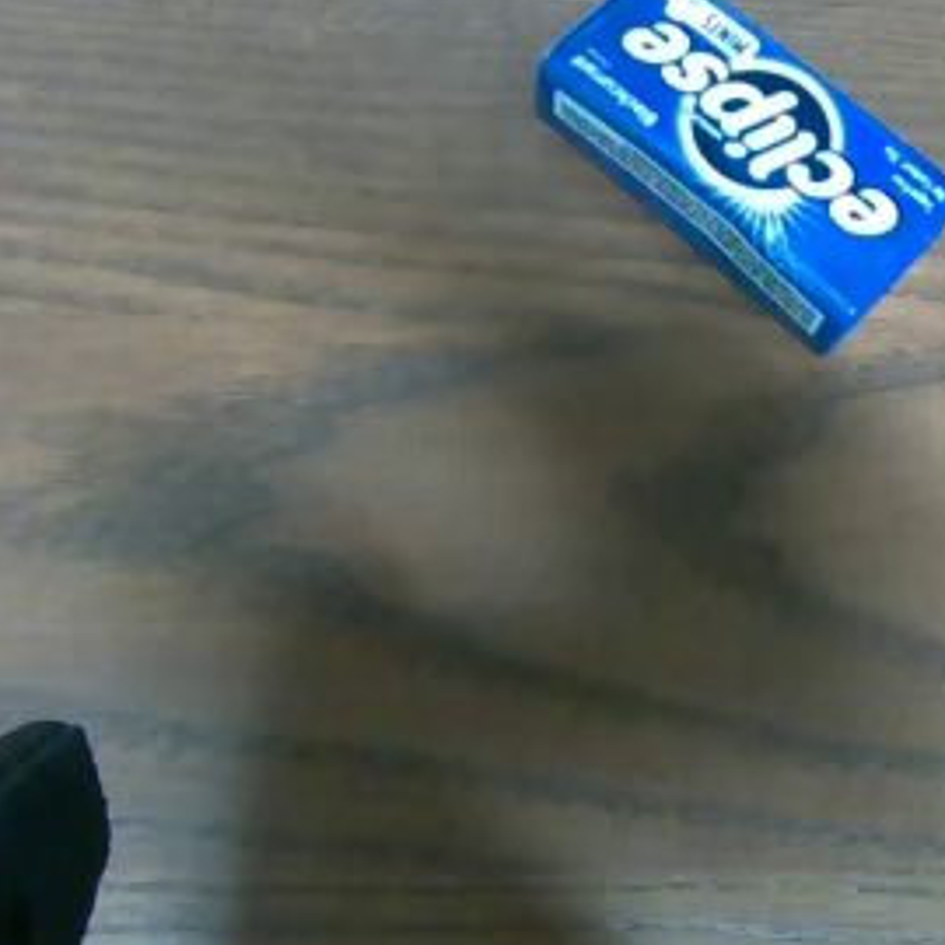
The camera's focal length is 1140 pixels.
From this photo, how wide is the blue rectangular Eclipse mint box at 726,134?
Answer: 3.9 cm.
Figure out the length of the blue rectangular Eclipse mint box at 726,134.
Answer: 7.6 cm.
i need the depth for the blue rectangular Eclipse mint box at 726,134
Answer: 21.0 cm.
